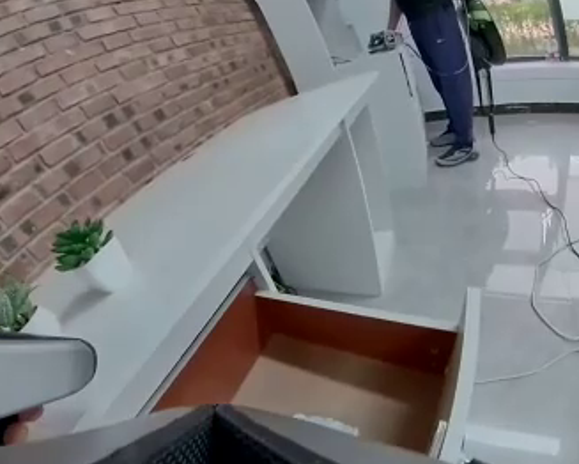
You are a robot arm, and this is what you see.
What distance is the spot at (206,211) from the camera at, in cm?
35.1
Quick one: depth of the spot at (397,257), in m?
1.236
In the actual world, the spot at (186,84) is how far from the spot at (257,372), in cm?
104.7
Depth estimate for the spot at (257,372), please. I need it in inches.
15.6
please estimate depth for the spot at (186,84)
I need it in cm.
95.5
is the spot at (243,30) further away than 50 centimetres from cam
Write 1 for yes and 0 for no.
1
